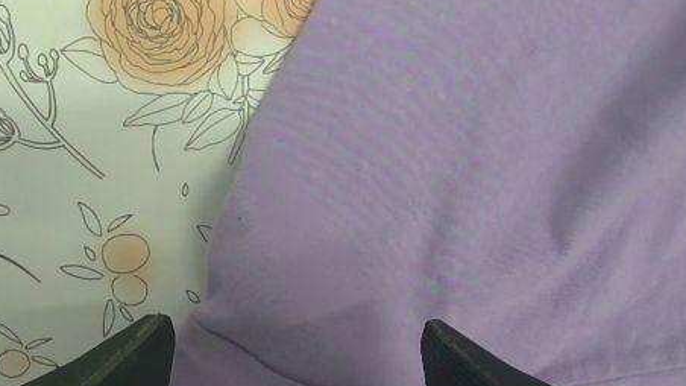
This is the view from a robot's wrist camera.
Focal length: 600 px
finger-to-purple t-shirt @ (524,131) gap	9.3 cm
